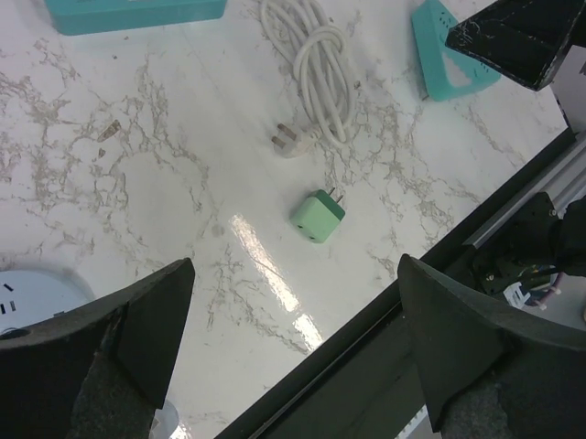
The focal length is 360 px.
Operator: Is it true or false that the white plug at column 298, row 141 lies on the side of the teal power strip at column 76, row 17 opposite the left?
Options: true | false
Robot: true
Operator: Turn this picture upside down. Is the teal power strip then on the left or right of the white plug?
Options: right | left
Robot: right
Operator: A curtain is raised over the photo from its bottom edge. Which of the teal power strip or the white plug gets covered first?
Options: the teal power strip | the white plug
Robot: the white plug
